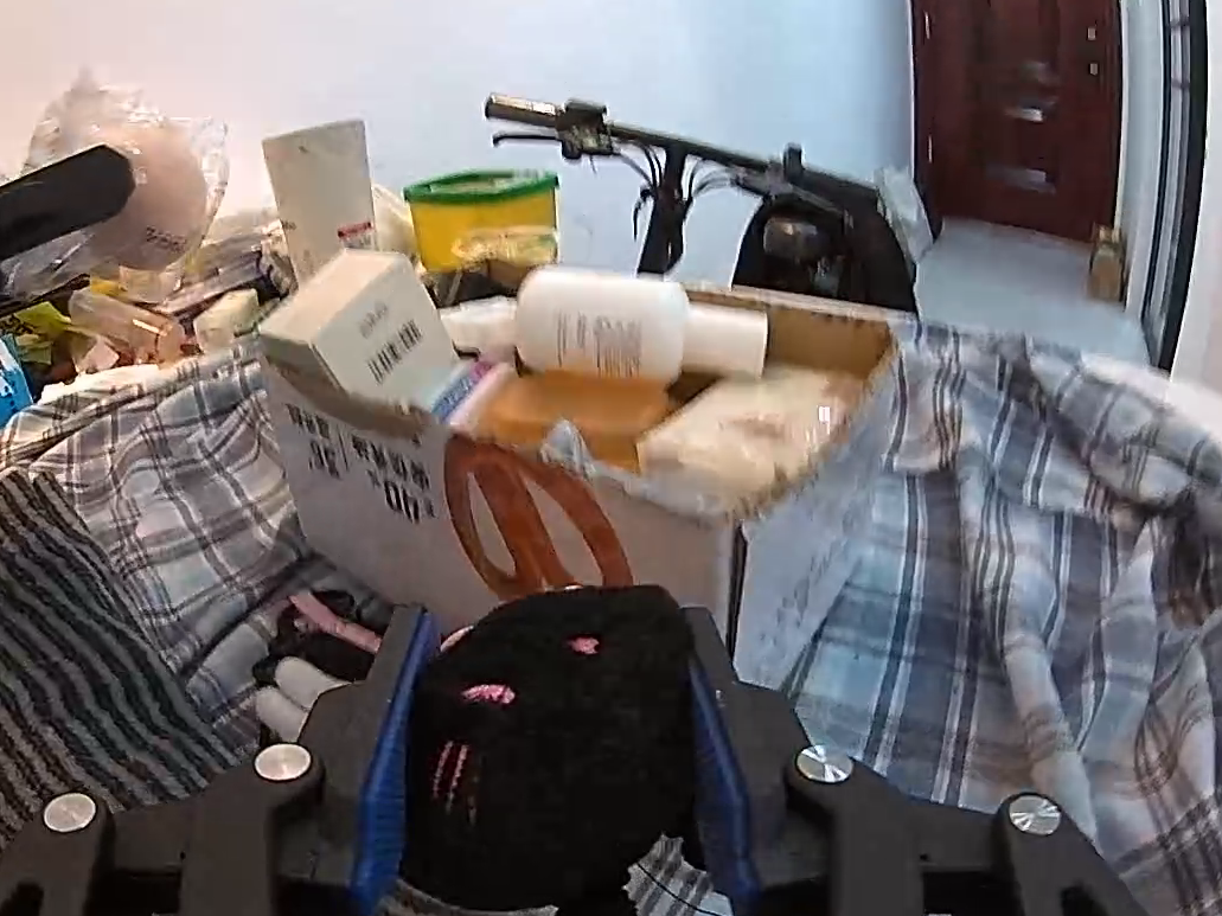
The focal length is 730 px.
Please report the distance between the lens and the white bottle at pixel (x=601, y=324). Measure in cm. 25.1 cm, roughly.
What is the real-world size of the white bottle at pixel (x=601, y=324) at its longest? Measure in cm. Maybe 9.0 cm.
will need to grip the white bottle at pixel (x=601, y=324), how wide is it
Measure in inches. 1.5 in wide.
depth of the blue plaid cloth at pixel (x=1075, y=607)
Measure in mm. Close to 224 mm.
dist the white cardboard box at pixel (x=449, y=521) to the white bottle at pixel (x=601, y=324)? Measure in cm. My estimate is 8.8 cm.
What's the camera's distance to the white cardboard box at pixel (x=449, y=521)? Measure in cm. Roughly 21.6 cm.
